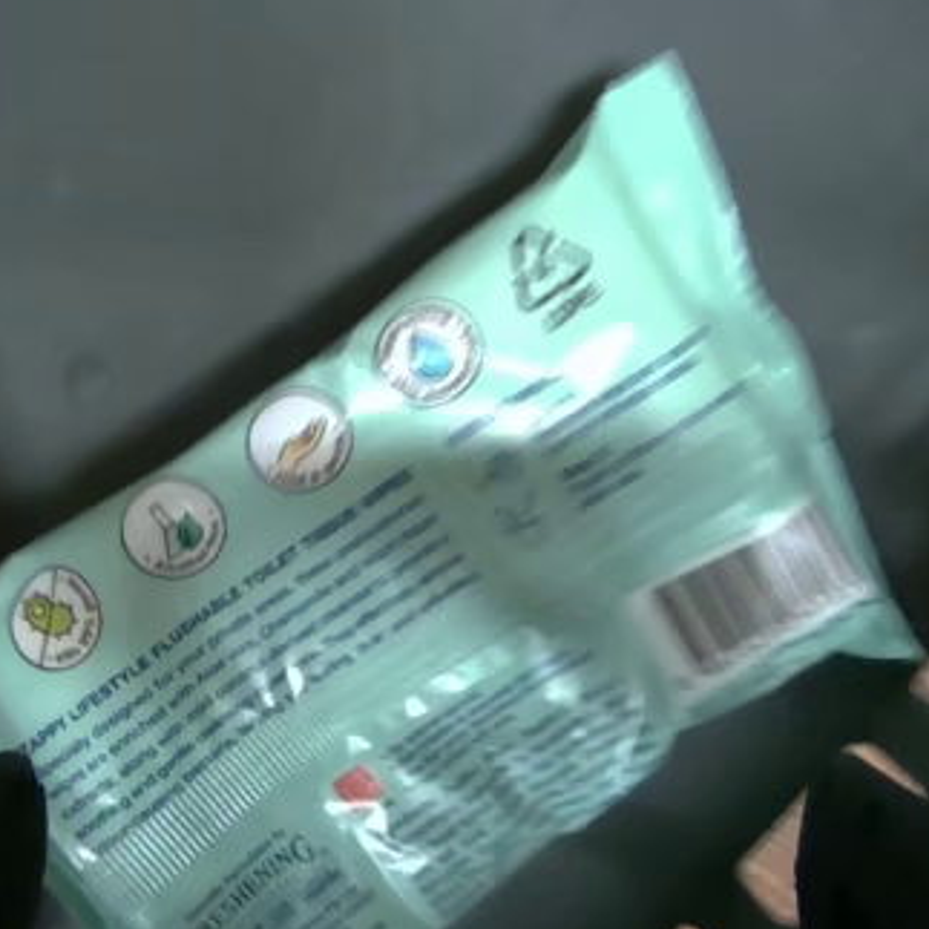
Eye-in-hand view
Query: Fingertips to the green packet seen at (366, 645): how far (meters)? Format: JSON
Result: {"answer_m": 0.028}
